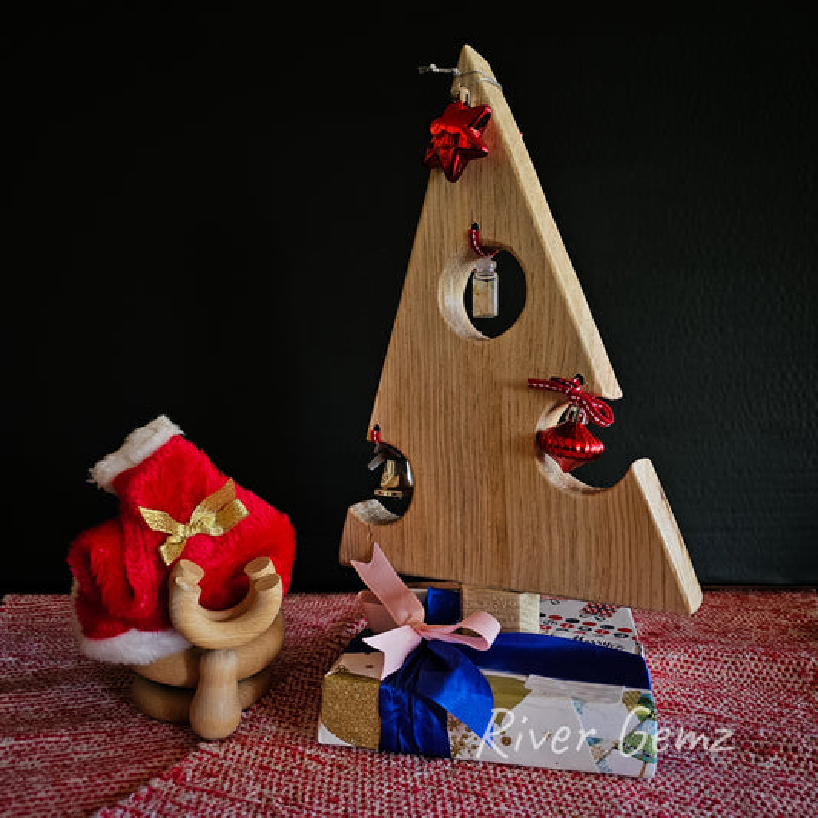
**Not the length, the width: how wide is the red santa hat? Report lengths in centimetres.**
11.2 cm

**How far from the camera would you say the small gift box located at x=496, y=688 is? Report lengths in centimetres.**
57.0 cm

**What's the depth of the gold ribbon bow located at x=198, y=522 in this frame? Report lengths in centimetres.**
59.9 cm

